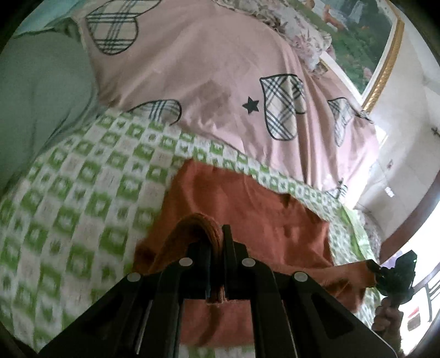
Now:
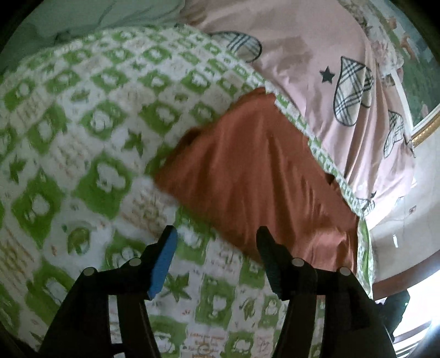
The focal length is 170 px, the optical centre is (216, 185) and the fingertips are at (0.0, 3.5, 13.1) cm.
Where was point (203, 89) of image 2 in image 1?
[137, 193]
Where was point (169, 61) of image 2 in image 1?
[101, 176]
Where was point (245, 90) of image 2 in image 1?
[176, 165]
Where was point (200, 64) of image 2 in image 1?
[128, 162]
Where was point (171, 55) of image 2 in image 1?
[101, 167]
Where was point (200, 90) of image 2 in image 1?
[135, 194]
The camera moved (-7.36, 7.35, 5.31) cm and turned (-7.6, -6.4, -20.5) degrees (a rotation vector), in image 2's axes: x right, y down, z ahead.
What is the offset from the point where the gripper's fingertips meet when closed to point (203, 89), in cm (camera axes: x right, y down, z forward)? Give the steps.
Same point in image 1: (137, 193)
Lens distortion: too large to triangulate
Depth by eye: about 21.5 cm
Right of the camera: about -2.0 cm
Down from the camera: about -13.5 cm
Offset = (right, down, depth) - fingertips = (-2.0, -13.5, 21.5) - (0.0, 3.5, 13.1) = (-2.0, -17.0, 8.4) cm
Would closing now pinch that exact spot? no
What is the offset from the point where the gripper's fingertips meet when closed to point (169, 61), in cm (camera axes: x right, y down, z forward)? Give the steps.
Same point in image 1: (101, 176)
Lens distortion: too large to triangulate
Depth by eye: about 19.6 cm
Right of the camera: about -7.0 cm
Down from the camera: about -18.2 cm
Offset = (right, down, depth) - fingertips = (-7.0, -18.2, 19.6) - (0.0, 3.5, 13.1) = (-7.0, -21.7, 6.5) cm
Would closing now pinch that exact spot? no
